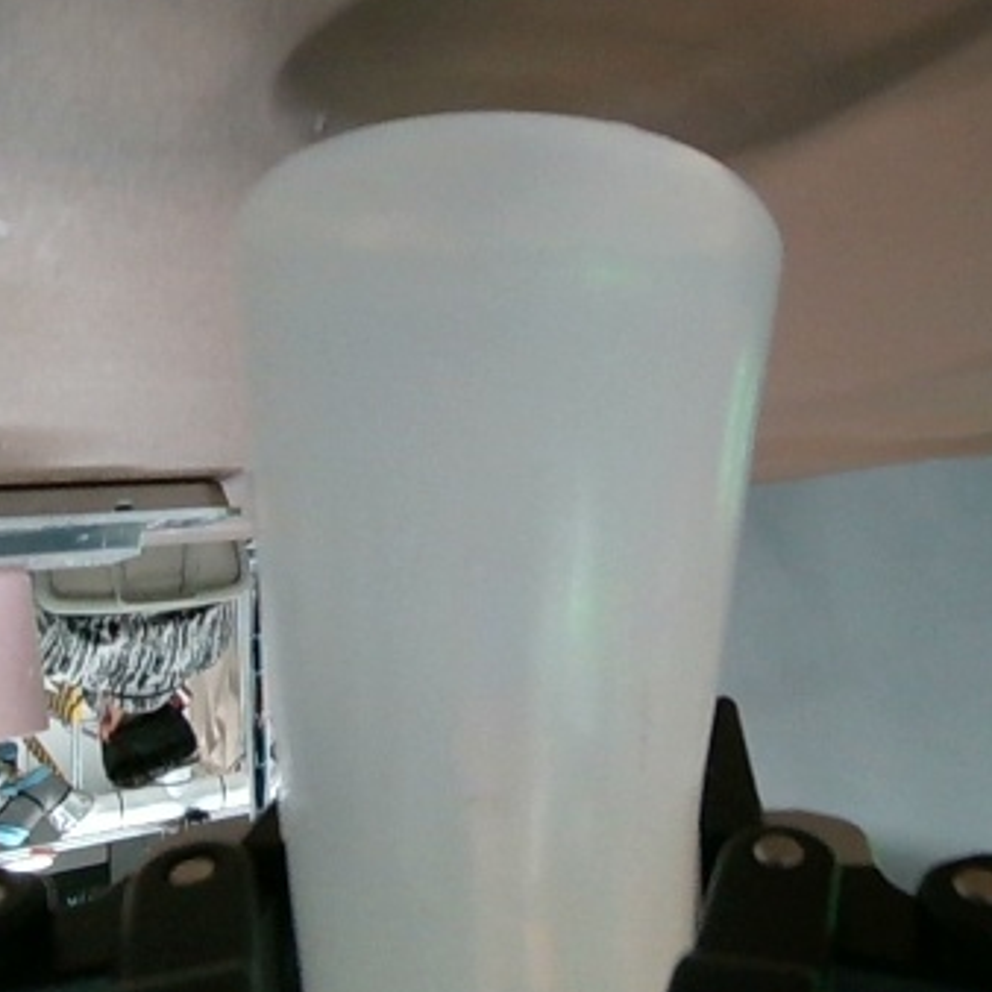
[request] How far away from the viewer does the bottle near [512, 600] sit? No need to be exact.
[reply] 4 inches
